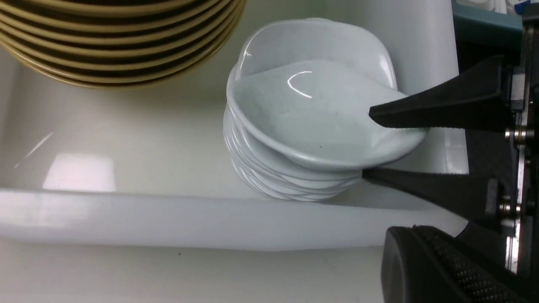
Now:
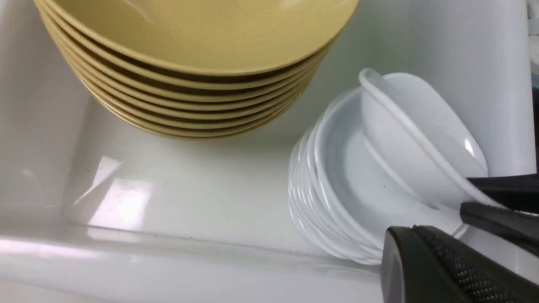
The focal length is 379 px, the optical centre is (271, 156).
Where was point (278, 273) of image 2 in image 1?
[204, 200]
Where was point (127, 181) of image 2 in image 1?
[65, 144]
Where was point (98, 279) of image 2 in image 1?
[17, 221]
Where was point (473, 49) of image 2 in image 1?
out of view
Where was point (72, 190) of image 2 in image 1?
[7, 157]
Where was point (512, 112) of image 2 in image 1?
[431, 30]
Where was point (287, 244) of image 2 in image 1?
[235, 195]
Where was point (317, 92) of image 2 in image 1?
hidden
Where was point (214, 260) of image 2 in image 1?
[139, 194]
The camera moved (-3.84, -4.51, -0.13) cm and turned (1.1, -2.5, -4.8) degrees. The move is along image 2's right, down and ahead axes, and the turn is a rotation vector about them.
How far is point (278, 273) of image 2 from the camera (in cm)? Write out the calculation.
In image 1: (204, 200)
Lens distortion: small
Without the rotation = (204, 200) rotated by (-1.1, 2.5, 4.8) degrees = (217, 202)
Shift in y = 202 - 273 = -71 px
Pixels from centre = 202 - 156 = 46 px
Depth = (focal length * move down - pixels from centre * move ahead) / shift = (379 * (-4.51) - 46 * (-0.13)) / (-71) = (-1709.29 - (-5.98)) / (-71) = -1703.31 / (-71) = 24.0 cm
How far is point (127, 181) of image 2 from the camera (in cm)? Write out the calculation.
In image 1: (65, 144)
Lens distortion: small
Without the rotation = (65, 144) rotated by (-1.1, 2.5, 4.8) degrees = (87, 135)
Shift in y = 135 - 181 = -46 px
Pixels from centre = 135 - 156 = -21 px
Depth = (focal length * move down - pixels from centre * move ahead) / shift = (379 * (-4.51) - (-21) * (-0.13)) / (-46) = (-1709.29 - 2.73) / (-46) = -1712.02 / (-46) = 37.2 cm
